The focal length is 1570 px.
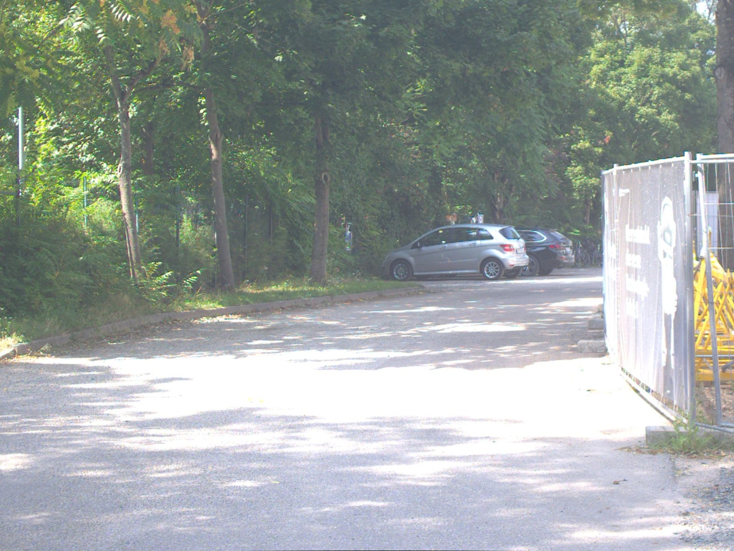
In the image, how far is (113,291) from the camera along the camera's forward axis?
74.8 ft

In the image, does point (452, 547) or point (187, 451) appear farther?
point (187, 451)

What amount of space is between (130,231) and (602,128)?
44559mm

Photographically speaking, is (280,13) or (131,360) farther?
(280,13)

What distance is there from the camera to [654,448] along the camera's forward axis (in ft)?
34.7

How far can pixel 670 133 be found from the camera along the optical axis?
66.4 metres

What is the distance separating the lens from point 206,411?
13183 millimetres

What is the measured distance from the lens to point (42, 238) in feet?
68.5

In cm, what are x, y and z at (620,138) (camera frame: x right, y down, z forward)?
(1033, -552, 6399)

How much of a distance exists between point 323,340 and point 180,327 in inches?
121

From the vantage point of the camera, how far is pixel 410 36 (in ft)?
93.4

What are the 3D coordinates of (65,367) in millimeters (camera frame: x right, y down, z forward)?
(-3218, 968, 16792)

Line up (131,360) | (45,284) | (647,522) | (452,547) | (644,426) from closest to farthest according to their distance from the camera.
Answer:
(452,547) < (647,522) < (644,426) < (131,360) < (45,284)

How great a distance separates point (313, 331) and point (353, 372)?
5.22 metres

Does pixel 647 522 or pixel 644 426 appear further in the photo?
pixel 644 426

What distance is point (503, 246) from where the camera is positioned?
4405 centimetres

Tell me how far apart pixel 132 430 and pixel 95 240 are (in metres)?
11.6

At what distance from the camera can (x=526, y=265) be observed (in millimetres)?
44095

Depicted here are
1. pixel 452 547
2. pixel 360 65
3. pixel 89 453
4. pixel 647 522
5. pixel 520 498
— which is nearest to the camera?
pixel 452 547

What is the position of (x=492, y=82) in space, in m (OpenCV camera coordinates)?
(2.68, -4.09, 33.54)

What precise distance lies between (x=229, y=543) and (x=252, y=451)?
3.14 metres

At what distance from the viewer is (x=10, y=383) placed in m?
15.2

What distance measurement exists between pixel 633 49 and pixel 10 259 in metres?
51.0
